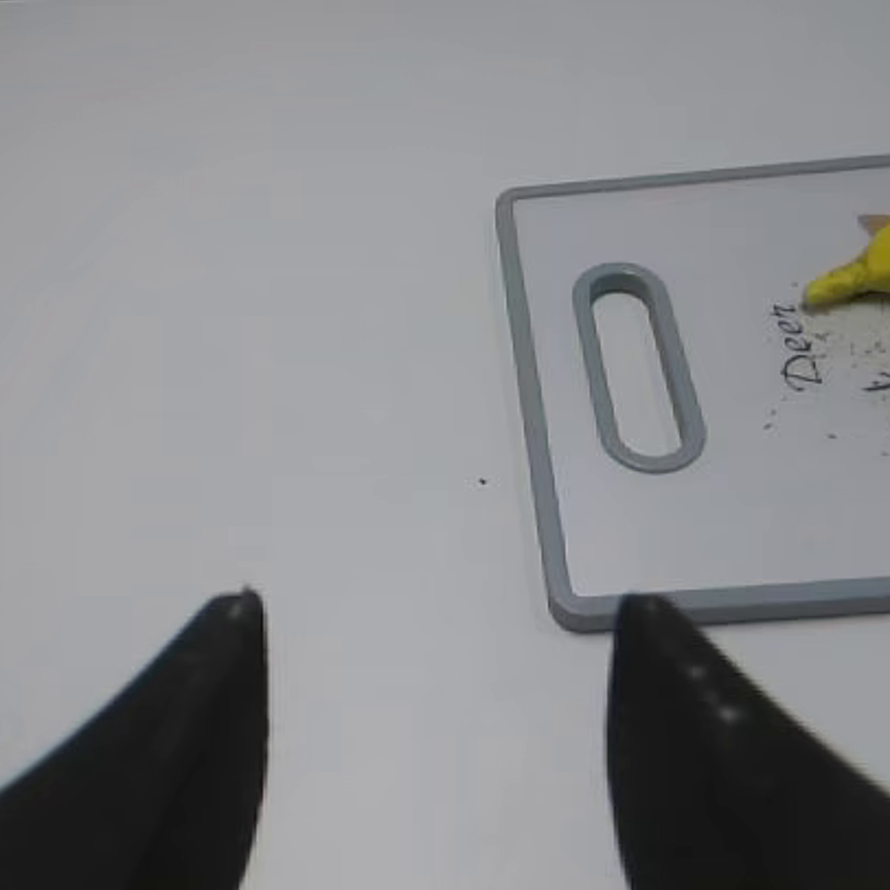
Question: What's the depth of the cutting board seen at (877, 454) in this frame in cm? Return JSON.
Answer: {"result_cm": 39.7}

Question: right of the claw: the cutting board seen at (877, 454)? Return JSON.
Answer: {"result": true}

